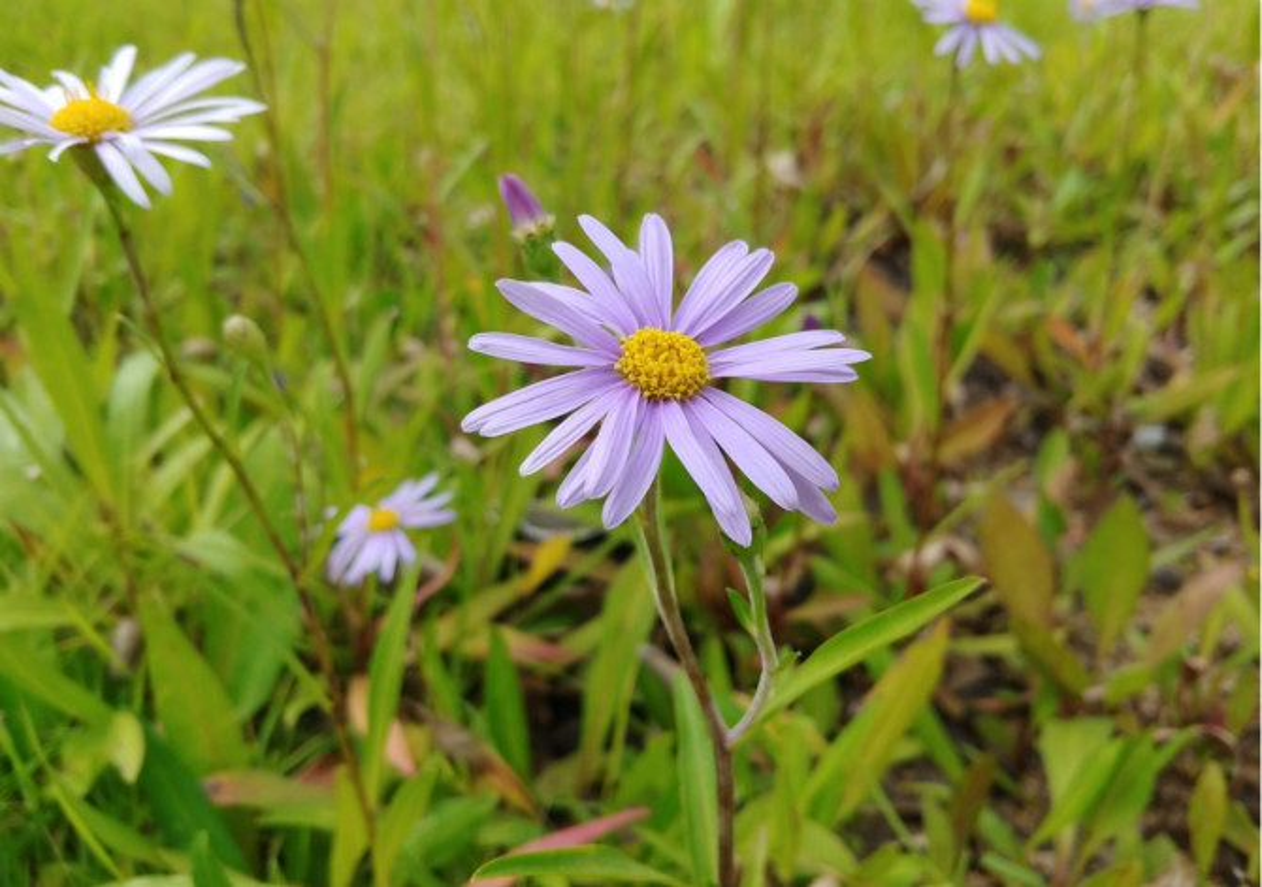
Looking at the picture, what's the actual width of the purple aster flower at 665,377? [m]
0.040 m
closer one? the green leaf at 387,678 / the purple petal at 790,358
the purple petal
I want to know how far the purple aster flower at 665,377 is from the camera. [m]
0.146 m
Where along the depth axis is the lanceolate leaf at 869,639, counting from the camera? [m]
0.144 m
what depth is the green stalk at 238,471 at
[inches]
6.8 in
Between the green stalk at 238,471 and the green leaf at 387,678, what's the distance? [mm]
33 mm
